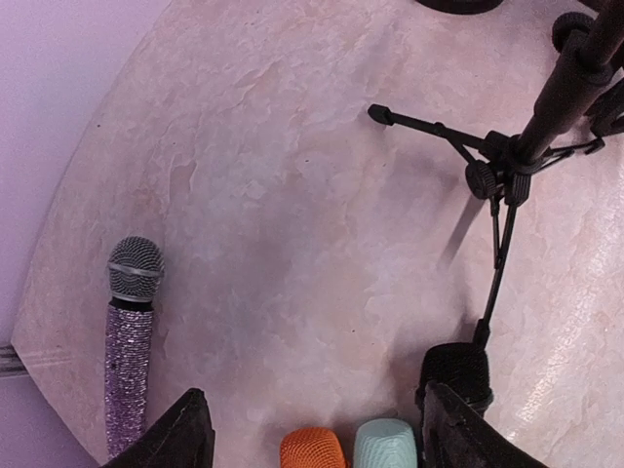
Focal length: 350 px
**Camera distance of the surface at [77, 70]?
(1) 12.0 inches
(2) 25.6 inches**
1

**Taking depth into account, what's the distance between the surface at [492, 309] and the surface at [77, 70]?
(1) 38.6 inches
(2) 4.2 inches
(3) 8.9 inches
(4) 18.5 inches**
4

**I'd like the distance from the camera to the surface at [117, 190].
(1) 51.5 inches
(2) 25.5 inches
(3) 12.6 inches
(4) 104.3 inches**
3

**Give me the depth of the surface at [239, 267].
(1) 10.5 inches
(2) 6.3 inches**
1

